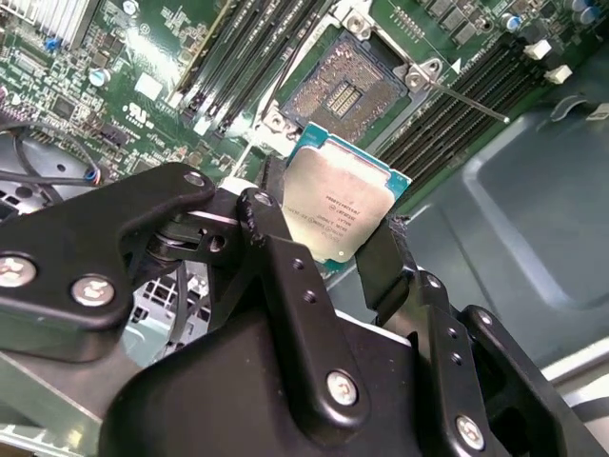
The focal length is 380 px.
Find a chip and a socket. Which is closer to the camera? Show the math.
Chip: pixel (337, 209), depth ~ 14.6 cm
Socket: pixel (343, 90), depth ~ 22.1 cm
Compare the depths: 14.6 < 22.1
Answer: chip
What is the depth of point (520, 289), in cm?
17.1
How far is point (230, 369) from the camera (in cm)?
6.2
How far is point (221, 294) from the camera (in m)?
0.105
